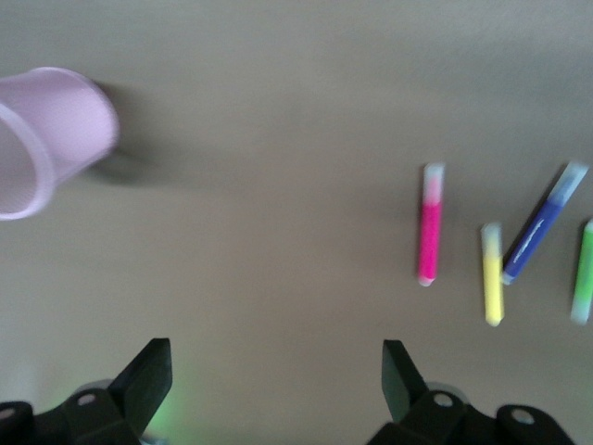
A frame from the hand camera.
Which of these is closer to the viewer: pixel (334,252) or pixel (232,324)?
Pixel (334,252)
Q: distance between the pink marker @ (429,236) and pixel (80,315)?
40.9 centimetres
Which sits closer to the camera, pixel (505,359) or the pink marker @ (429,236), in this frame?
The pink marker @ (429,236)
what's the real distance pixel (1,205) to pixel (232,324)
25.3 centimetres
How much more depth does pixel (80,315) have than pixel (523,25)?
17.1 centimetres
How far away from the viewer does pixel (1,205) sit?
25.2 centimetres
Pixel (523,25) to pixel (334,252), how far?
24.0 centimetres
